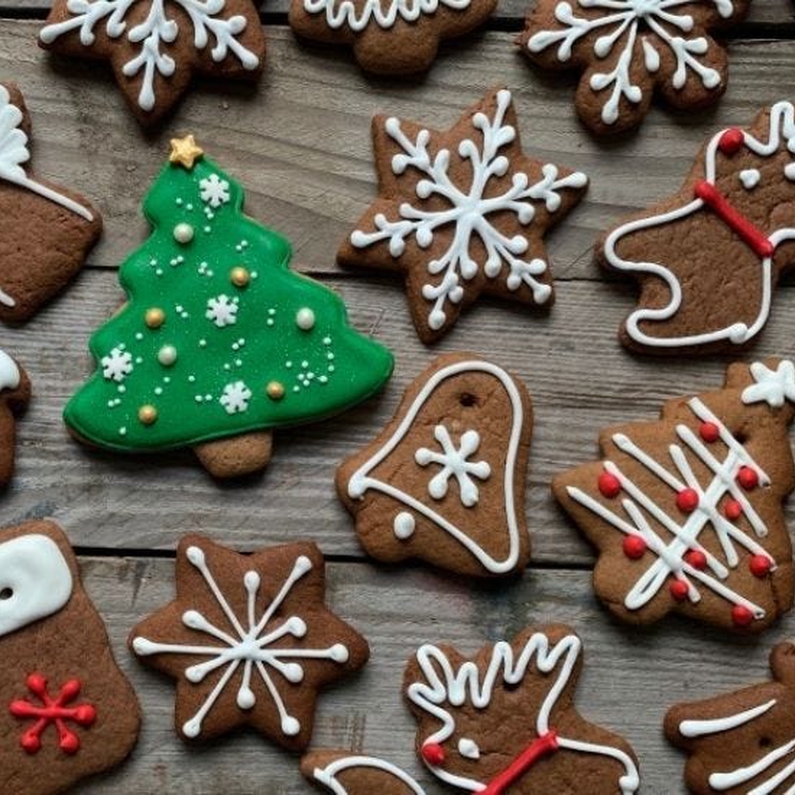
In the real world, how wide is the snowflake-decorated star cookie at pixel column 463, row 213 (centimeters)? A rough figure will do. Use a full sentence.
The snowflake-decorated star cookie at pixel column 463, row 213 measures 7cm across.
Would the green christmas tree cookie at pixel column 217, row 334 make it through a 5cm-wide passage?
no
Give me the direct distance from the green christmas tree cookie at pixel column 217, row 334 to the star-shaped cookie at pixel column 247, row 641. I need it in centimeters. A rough figure will do. Use a full sentence.
From the green christmas tree cookie at pixel column 217, row 334 to the star-shaped cookie at pixel column 247, row 641 it is 9cm.
Tell me how wide the star-shaped cookie at pixel column 247, row 641 is. I need it in centimeters. A rough figure will do. Use a full sentence.
The real-world width of the star-shaped cookie at pixel column 247, row 641 is close to 7cm.
i need the depth for the star-shaped cookie at pixel column 247, row 641
I need it in centimeters. A rough figure will do. Use a full sentence.
The distance from the camera to the star-shaped cookie at pixel column 247, row 641 is 47cm.
